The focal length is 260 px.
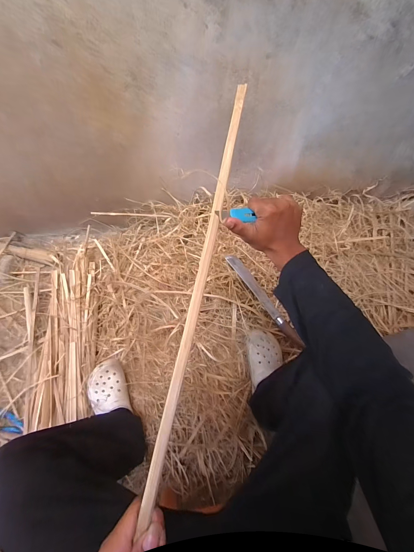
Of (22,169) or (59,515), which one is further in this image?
(22,169)

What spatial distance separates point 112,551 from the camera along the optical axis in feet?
0.774

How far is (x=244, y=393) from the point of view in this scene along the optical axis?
0.781m

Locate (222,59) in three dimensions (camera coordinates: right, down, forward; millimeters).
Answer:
(34, -467, 565)

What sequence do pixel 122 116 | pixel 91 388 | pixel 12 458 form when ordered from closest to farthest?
1. pixel 12 458
2. pixel 122 116
3. pixel 91 388

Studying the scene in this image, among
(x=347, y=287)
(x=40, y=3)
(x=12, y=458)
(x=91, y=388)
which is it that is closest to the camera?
(x=12, y=458)

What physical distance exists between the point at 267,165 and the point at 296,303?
59.1cm

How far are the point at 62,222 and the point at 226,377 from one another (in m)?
0.841

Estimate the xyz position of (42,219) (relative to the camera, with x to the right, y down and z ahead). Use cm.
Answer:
(-62.9, -21.7, 100.0)

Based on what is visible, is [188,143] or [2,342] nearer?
[188,143]

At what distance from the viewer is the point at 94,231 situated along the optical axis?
3.423 ft

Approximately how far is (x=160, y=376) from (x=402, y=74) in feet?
3.301

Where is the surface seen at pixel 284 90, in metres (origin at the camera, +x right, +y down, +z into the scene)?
(0.184, -0.443, 0.625)

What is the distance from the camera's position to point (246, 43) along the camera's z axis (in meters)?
0.538

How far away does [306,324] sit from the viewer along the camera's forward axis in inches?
15.77

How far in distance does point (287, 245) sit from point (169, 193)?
63.2 cm

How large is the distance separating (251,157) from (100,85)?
1.429 feet

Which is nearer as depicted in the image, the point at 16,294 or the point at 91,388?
the point at 91,388

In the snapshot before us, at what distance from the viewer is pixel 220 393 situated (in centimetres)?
75.3

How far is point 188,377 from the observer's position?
759 mm

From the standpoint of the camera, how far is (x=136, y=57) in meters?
0.548

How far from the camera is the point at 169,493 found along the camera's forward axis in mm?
674

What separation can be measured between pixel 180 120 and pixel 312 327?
61.2 centimetres
